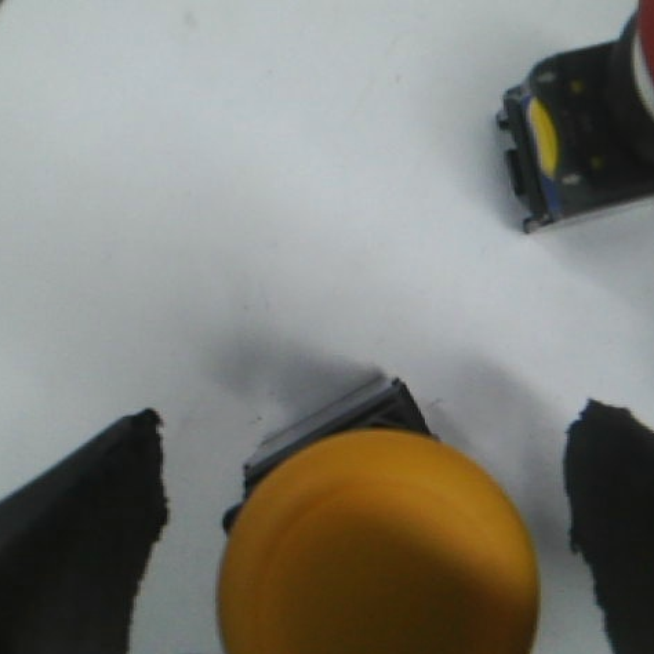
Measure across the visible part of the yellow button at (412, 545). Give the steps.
Physical span: about 3.6 cm
Opposite edges: (226, 545), (533, 545)
Span in the image = 533 - 226 = 307 px
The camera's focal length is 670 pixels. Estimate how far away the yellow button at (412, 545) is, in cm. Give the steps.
Distance from the camera = focal length * physical span / span in the image = 670 * 3.6 / 307 = 7.9 cm
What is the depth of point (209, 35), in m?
0.154
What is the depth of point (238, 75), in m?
0.154
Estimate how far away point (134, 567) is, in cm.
10.3
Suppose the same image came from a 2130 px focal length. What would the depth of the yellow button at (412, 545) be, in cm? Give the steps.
Distance from the camera = focal length * physical span / span in the image = 2130 * 3.6 / 307 = 25.0 cm
